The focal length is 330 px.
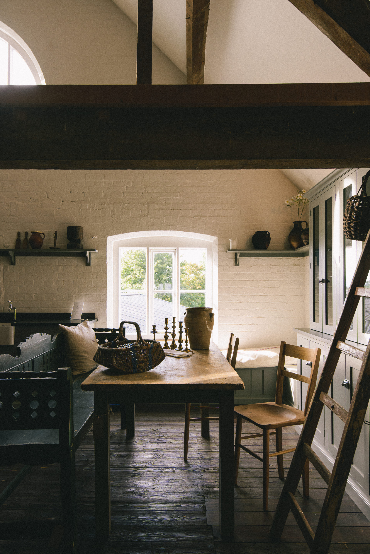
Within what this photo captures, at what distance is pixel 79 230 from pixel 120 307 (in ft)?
4.06

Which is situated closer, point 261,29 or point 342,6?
point 342,6

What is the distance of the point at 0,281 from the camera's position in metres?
4.38

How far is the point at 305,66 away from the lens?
262 centimetres

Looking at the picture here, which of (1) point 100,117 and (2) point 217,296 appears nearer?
(1) point 100,117

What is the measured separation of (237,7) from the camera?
107 inches

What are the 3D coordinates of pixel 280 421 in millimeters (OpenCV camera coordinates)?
(628, 949, 2182)

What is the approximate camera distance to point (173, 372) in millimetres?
2020

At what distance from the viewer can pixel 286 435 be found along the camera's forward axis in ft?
10.3

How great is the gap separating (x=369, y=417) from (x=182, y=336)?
310 cm

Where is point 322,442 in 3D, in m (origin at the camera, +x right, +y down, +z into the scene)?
(1.09, 1.31, 2.62)

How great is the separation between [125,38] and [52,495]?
5.03 m

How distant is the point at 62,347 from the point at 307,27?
10.6 feet

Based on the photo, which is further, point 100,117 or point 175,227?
point 175,227

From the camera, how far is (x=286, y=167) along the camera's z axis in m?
1.79

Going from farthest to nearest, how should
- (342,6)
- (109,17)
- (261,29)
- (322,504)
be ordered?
(109,17) > (261,29) > (322,504) > (342,6)

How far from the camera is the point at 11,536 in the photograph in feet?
5.08

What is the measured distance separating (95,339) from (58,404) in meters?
1.75

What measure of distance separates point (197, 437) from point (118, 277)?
2.49 meters

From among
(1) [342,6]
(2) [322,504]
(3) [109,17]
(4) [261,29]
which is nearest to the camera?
(1) [342,6]

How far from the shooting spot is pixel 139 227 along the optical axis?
4.41 m

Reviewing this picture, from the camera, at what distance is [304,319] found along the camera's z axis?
4.40 meters

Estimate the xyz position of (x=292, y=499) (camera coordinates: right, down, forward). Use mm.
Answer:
(565, 1172, 1751)
